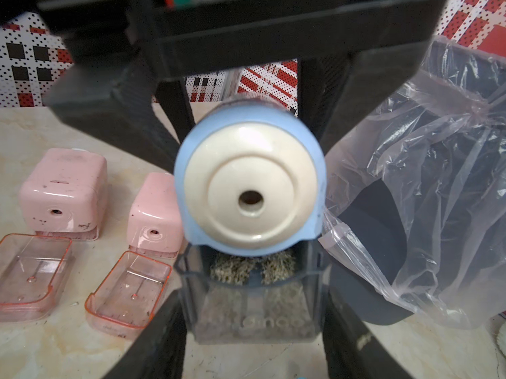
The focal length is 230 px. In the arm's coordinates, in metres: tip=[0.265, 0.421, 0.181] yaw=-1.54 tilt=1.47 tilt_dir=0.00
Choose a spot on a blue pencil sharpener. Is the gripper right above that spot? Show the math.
Blue pencil sharpener: at (250, 190)
Where the gripper would land: below the picture
Offset right in the picture ≈ -0.018 m
Offset up in the picture ≈ 0.009 m
Picture right, in the arm's axes = (cos(yaw), sin(yaw)) = (cos(-1.54), sin(-1.54)) = (0.031, -1.000)
Picture up, in the arm's axes = (-sin(yaw), cos(yaw)) = (1.000, 0.031)
Move = offset right × picture right + offset up × picture up = -0.018 × (0.031, -1.000) + 0.009 × (1.000, 0.031) = (0.008, 0.018) m
Target = tip + move = (0.265, 0.421) + (0.008, 0.018) = (0.273, 0.439) m
Distance to move = √(0.008² + 0.018²) = 0.01970 m
Lined up (within 0.02 m)? 0.01970 < 0.02, so yes
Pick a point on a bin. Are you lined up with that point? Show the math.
Bin: at (371, 216)
Where the gripper would land: below the picture
Offset right in the picture ≈ 0.145 m
Offset up in the picture ≈ 0.137 m
Picture right, in the arm's axes = (cos(yaw), sin(yaw)) = (cos(-1.54), sin(-1.54)) = (0.031, -1.000)
Picture up, in the arm's axes = (-sin(yaw), cos(yaw)) = (1.000, 0.031)
Move = offset right × picture right + offset up × picture up = 0.145 × (0.031, -1.000) + 0.137 × (1.000, 0.031) = (0.141, -0.141) m
Target = tip + move = (0.265, 0.421) + (0.141, -0.141) = (0.406, 0.280) m
Distance to move = √(0.141² + (-0.141)²) = 0.199 m
Lined up (within 0.02 m)? 0.199 ≥ 0.02, so no
